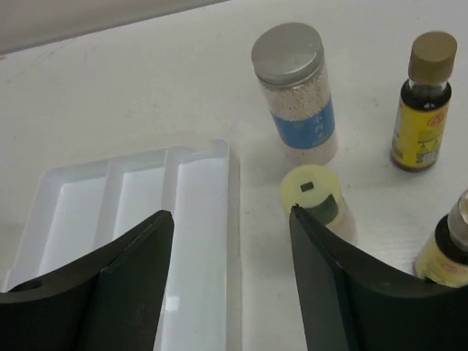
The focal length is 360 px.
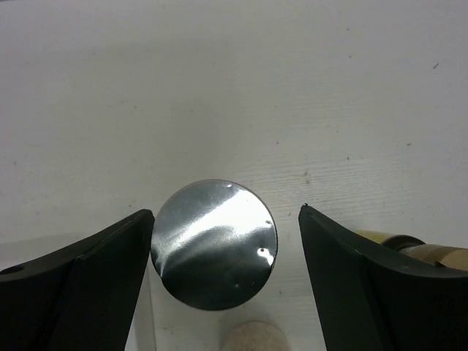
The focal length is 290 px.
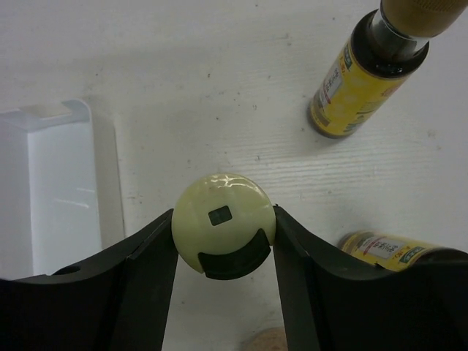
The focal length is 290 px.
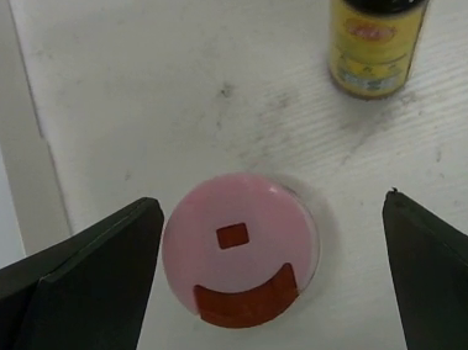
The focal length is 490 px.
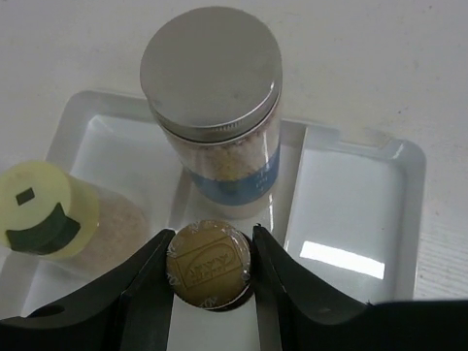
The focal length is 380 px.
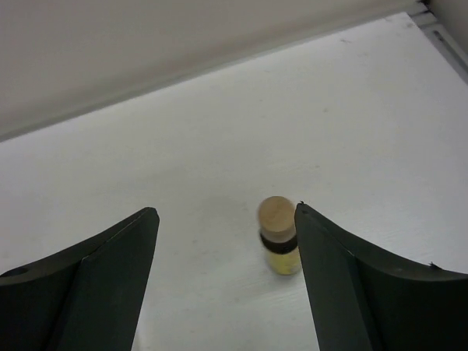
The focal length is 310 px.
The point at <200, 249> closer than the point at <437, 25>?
yes
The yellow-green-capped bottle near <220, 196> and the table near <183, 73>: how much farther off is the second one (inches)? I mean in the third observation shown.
approximately 5.4 inches
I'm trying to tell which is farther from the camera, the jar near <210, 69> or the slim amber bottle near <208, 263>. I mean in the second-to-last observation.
the jar
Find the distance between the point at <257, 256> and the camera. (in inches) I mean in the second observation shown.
approximately 4.9 inches
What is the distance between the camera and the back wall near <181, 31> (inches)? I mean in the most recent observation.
approximately 18.1 inches
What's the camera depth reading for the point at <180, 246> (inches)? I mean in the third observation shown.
approximately 4.7 inches
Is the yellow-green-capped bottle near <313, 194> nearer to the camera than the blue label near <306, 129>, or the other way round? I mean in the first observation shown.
the yellow-green-capped bottle
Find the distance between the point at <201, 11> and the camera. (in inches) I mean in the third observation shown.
approximately 10.4 inches
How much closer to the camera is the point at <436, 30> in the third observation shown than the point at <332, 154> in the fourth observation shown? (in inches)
5.6 inches
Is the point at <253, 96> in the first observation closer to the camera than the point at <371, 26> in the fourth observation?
no
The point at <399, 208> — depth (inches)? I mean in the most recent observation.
approximately 13.9 inches
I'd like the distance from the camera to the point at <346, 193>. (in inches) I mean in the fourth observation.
approximately 9.8 inches
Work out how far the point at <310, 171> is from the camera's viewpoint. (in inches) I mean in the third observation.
approximately 9.3 inches
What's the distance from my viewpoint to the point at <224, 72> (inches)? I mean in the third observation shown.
approximately 10.0 inches
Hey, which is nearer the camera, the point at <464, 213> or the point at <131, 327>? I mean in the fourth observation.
the point at <131, 327>
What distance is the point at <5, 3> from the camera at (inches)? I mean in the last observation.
approximately 14.6 inches
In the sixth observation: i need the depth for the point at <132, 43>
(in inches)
approximately 18.1 inches
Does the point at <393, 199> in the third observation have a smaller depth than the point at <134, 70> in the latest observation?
yes
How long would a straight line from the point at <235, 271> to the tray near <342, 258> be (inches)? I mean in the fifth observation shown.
approximately 6.9 inches
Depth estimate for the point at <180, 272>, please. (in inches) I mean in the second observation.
approximately 4.9 inches
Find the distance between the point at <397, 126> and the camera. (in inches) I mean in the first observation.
approximately 12.3 inches
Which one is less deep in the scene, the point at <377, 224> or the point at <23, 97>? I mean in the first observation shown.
the point at <377, 224>
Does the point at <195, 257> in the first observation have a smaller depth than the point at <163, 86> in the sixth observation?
yes
